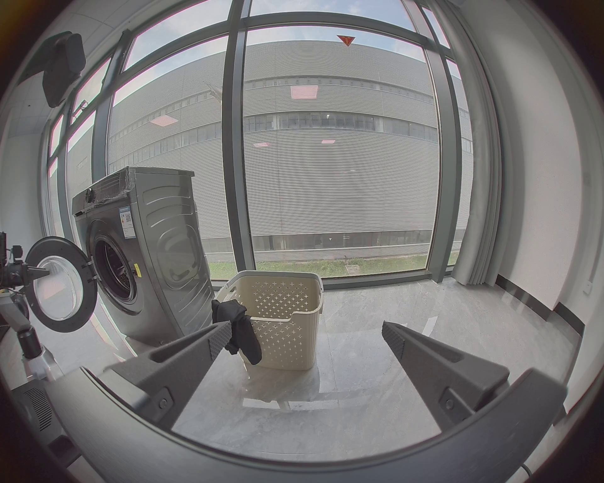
Pixel 229,163 lies at roughly 81.0 cm from the camera.
Pixel 327,122 sits 88.4 cm from the camera.
The photo places pixel 337,206 at a depth of 105.6 cm.
Straight-line distance, pixel 347,195 to pixel 337,206: 9.6 cm.
In this image, the depth of pixel 347,195 is roughly 103.5 cm.
